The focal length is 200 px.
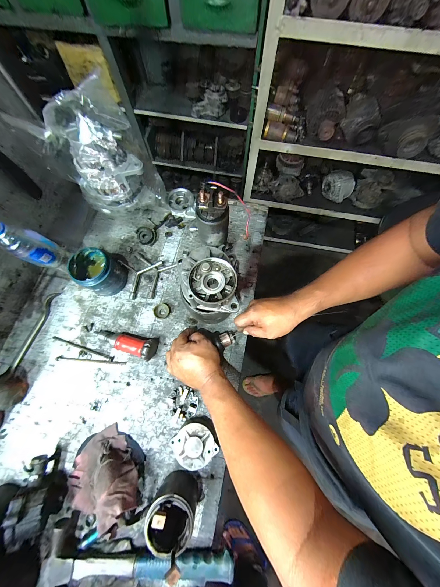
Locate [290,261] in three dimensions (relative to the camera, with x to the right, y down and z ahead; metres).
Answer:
(0.580, -0.262, 1.654)

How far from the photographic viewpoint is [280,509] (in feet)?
0.730

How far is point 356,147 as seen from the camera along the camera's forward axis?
0.832 m

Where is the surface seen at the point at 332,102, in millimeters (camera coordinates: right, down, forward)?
(421, -714, 751)

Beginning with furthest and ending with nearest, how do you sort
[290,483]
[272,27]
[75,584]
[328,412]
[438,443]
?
[272,27]
[75,584]
[328,412]
[290,483]
[438,443]

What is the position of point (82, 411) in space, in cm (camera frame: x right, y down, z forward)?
(-30.8, 26.6, 45.3)

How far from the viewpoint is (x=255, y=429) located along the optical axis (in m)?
0.301

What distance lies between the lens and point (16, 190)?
444 millimetres

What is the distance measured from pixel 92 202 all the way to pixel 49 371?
0.435m

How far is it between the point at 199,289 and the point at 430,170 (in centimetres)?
115.8

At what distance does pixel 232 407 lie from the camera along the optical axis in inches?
13.11

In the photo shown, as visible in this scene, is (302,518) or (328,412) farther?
(328,412)

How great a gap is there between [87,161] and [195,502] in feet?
2.438

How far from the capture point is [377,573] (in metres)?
0.158

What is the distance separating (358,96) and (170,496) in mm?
1323

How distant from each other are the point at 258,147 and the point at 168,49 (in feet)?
2.094

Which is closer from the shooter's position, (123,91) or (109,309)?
(109,309)

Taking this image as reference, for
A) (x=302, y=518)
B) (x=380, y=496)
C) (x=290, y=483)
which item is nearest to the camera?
(x=380, y=496)

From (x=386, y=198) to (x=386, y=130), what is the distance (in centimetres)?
38.9

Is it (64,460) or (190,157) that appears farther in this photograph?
(190,157)

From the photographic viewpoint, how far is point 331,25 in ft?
1.746

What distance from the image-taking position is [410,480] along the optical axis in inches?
6.44

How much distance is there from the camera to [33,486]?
371 millimetres
